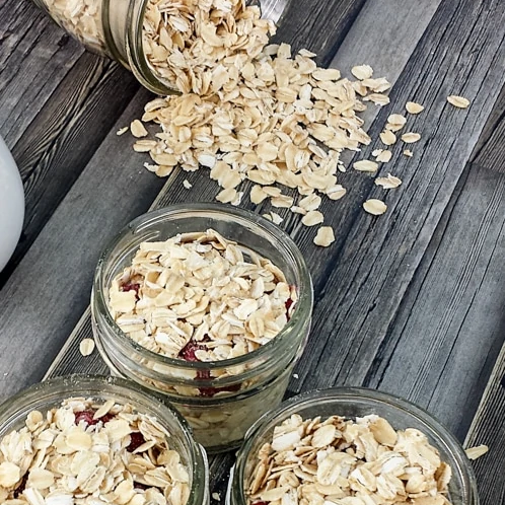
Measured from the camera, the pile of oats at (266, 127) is 58.1 centimeters away.
